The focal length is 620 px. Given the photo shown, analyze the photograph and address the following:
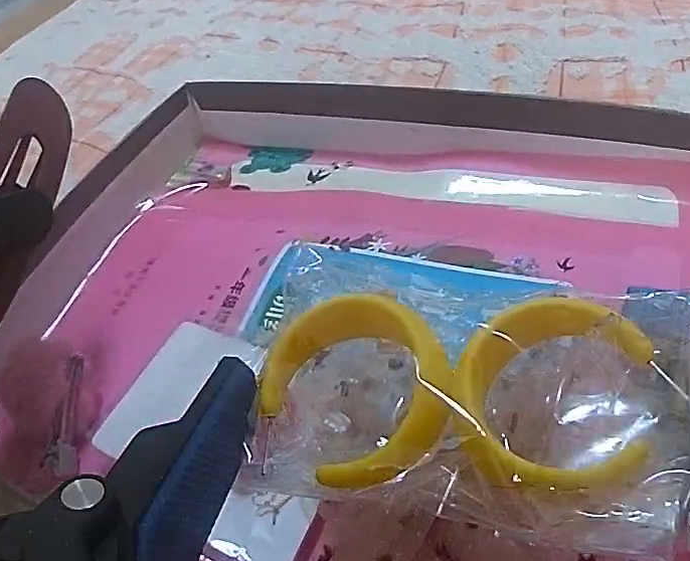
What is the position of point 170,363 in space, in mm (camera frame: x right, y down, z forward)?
(-65, 31, 222)

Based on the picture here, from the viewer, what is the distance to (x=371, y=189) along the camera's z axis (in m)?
0.287

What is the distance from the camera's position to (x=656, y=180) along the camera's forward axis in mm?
247

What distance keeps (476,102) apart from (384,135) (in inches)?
2.00

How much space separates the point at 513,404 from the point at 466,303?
12.6 centimetres

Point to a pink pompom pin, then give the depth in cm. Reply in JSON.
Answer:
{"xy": [36, 374], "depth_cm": 20.1}

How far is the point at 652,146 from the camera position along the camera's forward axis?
0.798ft

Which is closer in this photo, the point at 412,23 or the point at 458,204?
the point at 458,204

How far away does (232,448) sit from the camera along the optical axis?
0.105 m

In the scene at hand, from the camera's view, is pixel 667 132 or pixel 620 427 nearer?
pixel 620 427

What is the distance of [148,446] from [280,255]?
6.90 inches

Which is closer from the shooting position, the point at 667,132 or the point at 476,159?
the point at 667,132

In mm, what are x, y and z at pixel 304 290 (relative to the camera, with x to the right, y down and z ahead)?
(-16, 4, 246)

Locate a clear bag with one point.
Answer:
[592, 431]

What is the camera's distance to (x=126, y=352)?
24.5cm

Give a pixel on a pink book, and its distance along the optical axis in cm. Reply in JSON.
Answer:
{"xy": [177, 270], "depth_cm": 27.3}

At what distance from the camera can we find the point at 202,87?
32.6 centimetres

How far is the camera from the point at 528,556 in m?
0.138

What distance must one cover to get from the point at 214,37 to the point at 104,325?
294 millimetres

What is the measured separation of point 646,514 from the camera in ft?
0.284
